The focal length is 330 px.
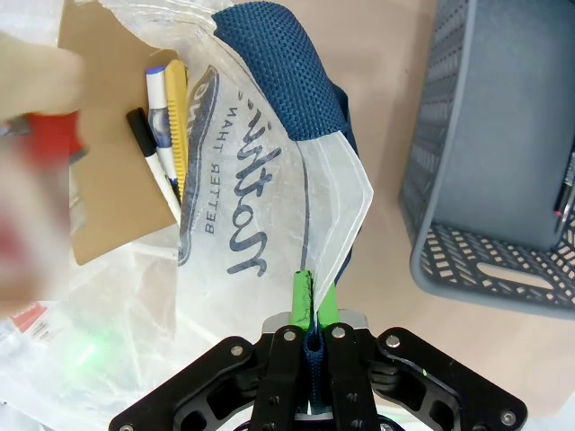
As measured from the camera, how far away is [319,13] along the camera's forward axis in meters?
0.27

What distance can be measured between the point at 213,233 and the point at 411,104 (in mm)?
222

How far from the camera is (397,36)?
256 millimetres

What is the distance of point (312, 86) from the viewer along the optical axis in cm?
12.1

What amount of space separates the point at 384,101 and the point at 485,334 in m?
0.28

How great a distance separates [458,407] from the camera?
0.07 metres

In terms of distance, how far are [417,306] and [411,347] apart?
262 millimetres

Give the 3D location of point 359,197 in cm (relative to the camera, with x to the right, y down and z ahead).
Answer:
(2.9, -1.0, 12.3)

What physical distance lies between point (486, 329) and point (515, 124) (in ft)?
0.75

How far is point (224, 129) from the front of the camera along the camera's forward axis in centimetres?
14.6

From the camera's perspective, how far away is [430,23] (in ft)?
0.80

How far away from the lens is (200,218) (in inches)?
6.37

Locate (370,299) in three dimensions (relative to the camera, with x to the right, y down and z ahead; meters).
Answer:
(0.094, 0.079, 0.337)

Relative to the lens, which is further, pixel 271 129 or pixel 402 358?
pixel 271 129

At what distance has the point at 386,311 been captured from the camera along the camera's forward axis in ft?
1.10

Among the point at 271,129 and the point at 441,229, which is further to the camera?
the point at 441,229

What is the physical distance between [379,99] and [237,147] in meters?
0.19

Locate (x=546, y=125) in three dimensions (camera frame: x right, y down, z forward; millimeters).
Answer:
(268, -102, 243)

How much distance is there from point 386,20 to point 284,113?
218 millimetres

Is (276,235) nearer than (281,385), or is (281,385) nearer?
(281,385)

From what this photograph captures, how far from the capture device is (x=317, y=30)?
0.27 meters

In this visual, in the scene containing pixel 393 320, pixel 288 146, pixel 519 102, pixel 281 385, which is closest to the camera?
pixel 281 385

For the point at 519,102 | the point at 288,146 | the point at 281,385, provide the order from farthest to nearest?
the point at 519,102 > the point at 288,146 > the point at 281,385
